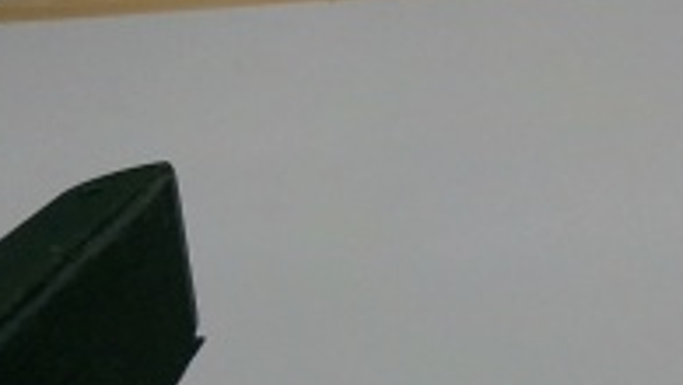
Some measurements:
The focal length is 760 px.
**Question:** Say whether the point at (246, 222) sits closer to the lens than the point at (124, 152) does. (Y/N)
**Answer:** Y.

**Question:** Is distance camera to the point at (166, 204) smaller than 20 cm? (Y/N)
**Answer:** Y.

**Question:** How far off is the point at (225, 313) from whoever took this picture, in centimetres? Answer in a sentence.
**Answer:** I'd estimate 24.7 cm.

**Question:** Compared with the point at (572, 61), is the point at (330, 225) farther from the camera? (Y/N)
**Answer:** N.

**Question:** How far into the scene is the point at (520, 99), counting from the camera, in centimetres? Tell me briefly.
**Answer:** Looks like 33.8 cm.

